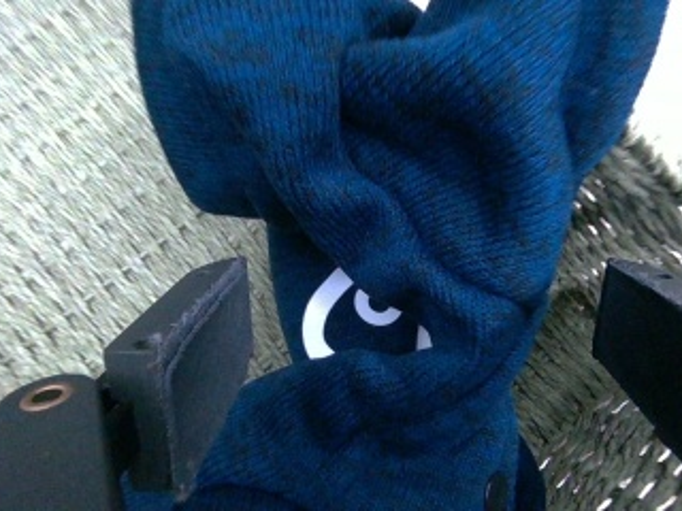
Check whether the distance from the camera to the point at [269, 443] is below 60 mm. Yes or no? No.
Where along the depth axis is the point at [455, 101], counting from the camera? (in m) The depth is 0.090 m.
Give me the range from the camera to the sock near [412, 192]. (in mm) It's 103 mm away.
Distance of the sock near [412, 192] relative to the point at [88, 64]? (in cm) Around 21.5 cm, point to point.
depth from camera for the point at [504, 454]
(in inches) The camera is 4.9 in from the point at [504, 454].
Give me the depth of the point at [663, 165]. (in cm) 10.6 cm or so.
